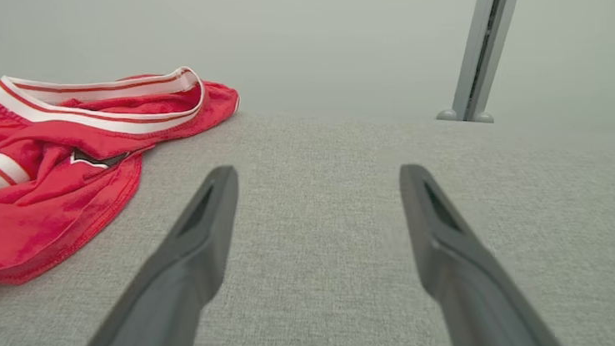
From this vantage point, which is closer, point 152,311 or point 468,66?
point 152,311

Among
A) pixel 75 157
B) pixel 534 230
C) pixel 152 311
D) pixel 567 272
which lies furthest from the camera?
pixel 75 157

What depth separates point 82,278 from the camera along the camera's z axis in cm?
25.0

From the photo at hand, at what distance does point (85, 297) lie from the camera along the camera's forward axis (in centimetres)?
23.8

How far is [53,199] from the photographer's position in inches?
10.74

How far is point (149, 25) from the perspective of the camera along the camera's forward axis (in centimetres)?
75.8

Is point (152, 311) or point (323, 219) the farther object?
point (323, 219)

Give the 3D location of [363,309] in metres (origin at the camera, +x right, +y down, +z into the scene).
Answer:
(0.032, 0.076, 0.229)

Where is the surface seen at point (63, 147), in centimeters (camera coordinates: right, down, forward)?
(-18.0, -1.9, 30.9)

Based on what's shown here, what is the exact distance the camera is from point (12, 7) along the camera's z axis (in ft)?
2.488

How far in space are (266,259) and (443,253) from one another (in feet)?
0.637

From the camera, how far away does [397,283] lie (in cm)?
24.4

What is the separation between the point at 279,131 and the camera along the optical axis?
420 millimetres

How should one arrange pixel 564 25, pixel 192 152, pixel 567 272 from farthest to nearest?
pixel 564 25
pixel 192 152
pixel 567 272

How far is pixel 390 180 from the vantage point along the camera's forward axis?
335 millimetres

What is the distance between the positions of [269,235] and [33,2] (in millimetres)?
766

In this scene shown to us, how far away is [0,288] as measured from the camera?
0.247 metres

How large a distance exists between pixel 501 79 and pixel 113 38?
29.39 inches

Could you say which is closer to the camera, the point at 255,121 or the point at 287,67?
the point at 255,121

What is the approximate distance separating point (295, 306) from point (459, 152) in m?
0.236

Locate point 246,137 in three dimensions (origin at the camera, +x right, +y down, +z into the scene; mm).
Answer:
(-59, -35, 404)

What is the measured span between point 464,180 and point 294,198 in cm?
14.3

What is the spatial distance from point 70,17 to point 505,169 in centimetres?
79.7
